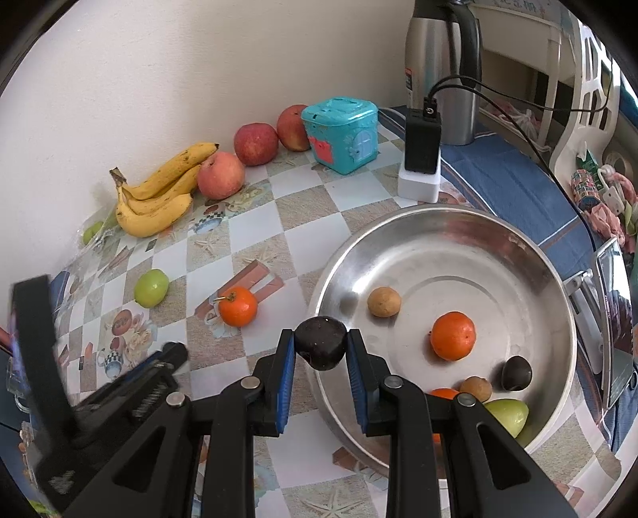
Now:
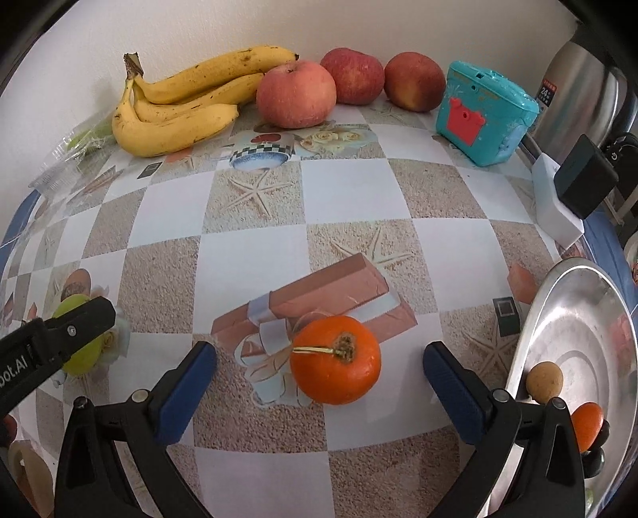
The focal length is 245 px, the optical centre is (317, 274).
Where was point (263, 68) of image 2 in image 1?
[199, 161]
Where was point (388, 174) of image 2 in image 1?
[274, 210]
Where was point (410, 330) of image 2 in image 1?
[280, 289]
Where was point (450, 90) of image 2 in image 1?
[307, 132]
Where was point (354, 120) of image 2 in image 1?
[261, 177]
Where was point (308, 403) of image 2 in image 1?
[235, 333]
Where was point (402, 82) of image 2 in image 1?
[286, 135]
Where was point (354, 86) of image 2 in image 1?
[255, 154]
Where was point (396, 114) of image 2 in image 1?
[290, 160]
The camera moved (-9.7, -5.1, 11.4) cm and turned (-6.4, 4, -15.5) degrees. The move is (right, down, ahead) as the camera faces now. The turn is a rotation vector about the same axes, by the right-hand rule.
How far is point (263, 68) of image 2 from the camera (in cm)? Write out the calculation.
In image 1: (199, 161)
Lens distortion: too large to triangulate
Estimated depth ≈ 18.3 cm
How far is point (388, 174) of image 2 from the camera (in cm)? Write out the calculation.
In image 1: (274, 210)
Lens distortion: too large to triangulate
Estimated depth ≈ 16.3 cm
